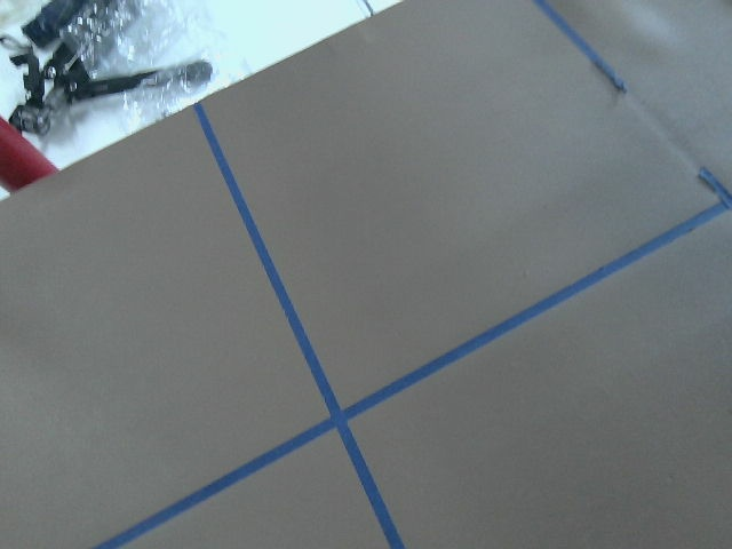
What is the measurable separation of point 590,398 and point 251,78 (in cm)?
49.7

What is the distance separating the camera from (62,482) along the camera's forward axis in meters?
0.46

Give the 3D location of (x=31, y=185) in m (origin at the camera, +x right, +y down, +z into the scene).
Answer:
(-0.382, -0.105, 0.605)

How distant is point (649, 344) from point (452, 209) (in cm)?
20.9

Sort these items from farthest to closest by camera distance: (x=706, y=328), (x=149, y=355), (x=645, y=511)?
(x=149, y=355) > (x=706, y=328) > (x=645, y=511)

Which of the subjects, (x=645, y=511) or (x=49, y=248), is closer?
(x=645, y=511)

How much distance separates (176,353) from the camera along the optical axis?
49.8cm

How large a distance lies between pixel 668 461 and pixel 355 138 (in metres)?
0.41

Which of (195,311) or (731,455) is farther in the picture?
(195,311)

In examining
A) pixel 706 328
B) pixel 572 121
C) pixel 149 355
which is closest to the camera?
pixel 706 328

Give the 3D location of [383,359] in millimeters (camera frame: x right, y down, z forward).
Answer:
(15, 72, 469)

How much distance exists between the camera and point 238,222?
0.55m

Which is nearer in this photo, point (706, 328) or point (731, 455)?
point (731, 455)

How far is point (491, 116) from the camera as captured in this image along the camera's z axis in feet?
1.83

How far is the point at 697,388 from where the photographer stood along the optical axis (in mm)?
424

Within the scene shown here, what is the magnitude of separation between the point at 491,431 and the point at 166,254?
14.10 inches

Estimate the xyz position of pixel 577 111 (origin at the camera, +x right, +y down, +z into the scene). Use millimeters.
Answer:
(215, -170, 545)

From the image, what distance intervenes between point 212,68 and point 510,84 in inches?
17.18

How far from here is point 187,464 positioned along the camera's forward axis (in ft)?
1.49

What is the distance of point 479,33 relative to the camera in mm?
602

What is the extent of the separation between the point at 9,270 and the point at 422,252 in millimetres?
436

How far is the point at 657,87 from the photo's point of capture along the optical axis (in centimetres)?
54.3

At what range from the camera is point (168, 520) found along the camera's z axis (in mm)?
439
